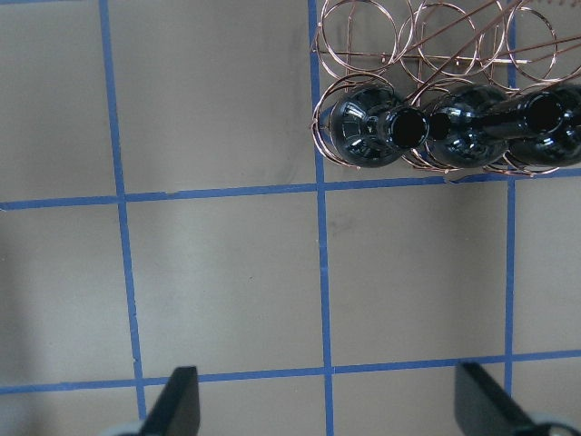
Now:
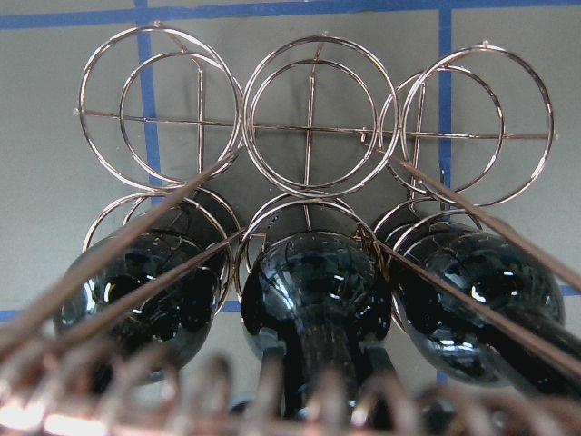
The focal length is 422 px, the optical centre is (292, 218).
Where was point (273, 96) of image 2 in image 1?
[397, 36]
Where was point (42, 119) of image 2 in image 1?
[241, 53]
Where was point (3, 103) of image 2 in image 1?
[214, 42]
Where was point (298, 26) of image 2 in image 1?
out of view
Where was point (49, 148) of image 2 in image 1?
[244, 73]
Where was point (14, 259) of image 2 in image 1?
[216, 152]
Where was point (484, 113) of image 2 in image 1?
[537, 47]
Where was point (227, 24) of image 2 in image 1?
out of view
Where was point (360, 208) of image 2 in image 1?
hidden
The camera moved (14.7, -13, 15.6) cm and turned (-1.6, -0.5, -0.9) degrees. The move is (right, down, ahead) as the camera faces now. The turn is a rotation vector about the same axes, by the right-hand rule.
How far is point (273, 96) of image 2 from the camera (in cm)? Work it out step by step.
Match in image 1: (397, 36)
Lens distortion: small
Without the rotation = (397, 36) rotated by (1.6, 0.5, 0.9) degrees = (405, 23)
Parallax in x = 405 - 273 = 132 px
Pixels from centre = 405 - 292 = 113 px
Depth = (focal length · move right - pixels from centre · move ahead) / parallax = (422 · 14.7 - 113 · 15.6) / 132 = (6203.4 - 1762.8) / 132 = 4440.6 / 132 = 33.6 cm
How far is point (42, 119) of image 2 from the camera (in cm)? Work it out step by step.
Match in image 1: (241, 53)
Lens distortion: small
Without the rotation = (241, 53) rotated by (1.6, 0.5, 0.9) degrees = (247, 39)
Parallax in x = 247 - 42 = 205 px
Pixels from centre = 247 - 292 = -45 px
Depth = (focal length · move right - pixels from centre · move ahead) / parallax = (422 · 14.7 - (-45) · 15.6) / 205 = (6203.4 - (-702)) / 205 = 6905.4 / 205 = 33.7 cm
